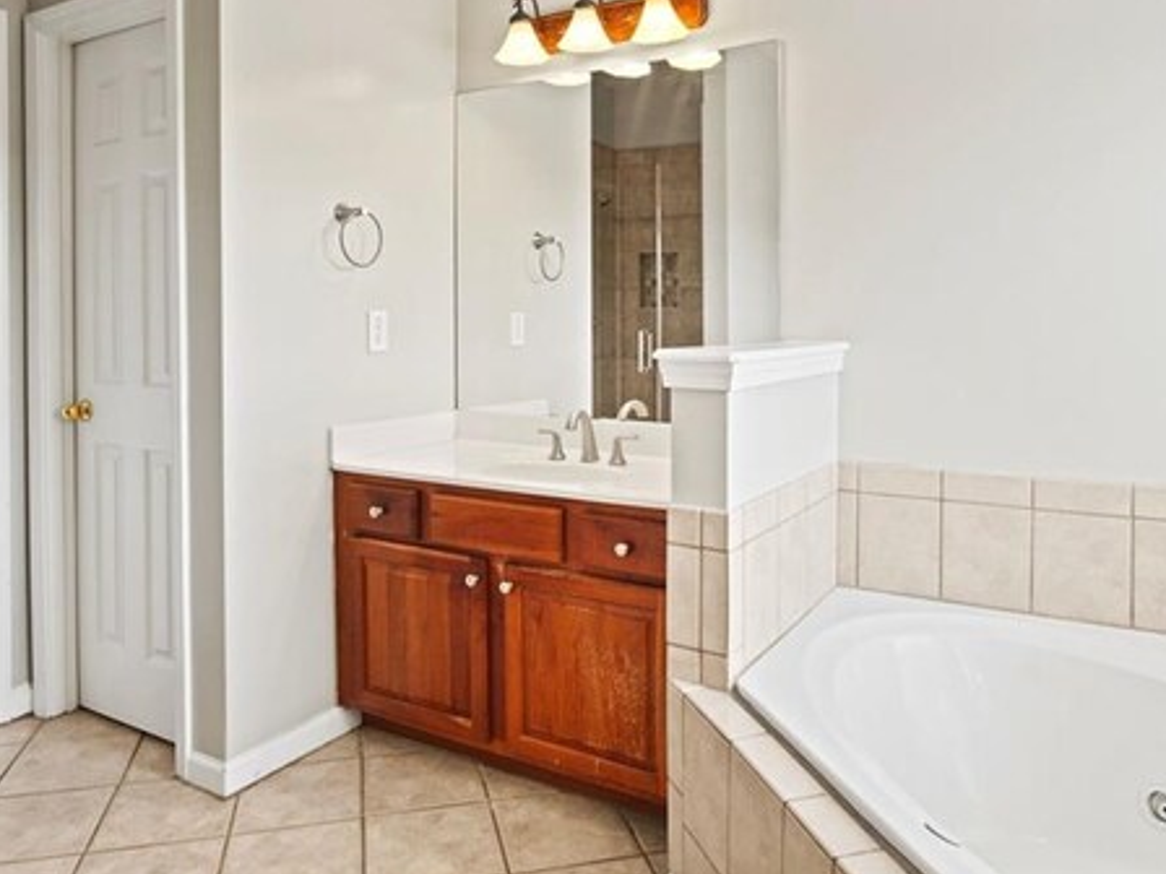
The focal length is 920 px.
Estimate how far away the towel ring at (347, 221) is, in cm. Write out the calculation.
Endpoints: (358, 205), (358, 269)
True size ≈ 18.6 cm
Size in pixels = 269 - 205 = 64 px
Depth = focal length · true size / size in pixels = 920 · 18.6 / 64 = 267.4 cm
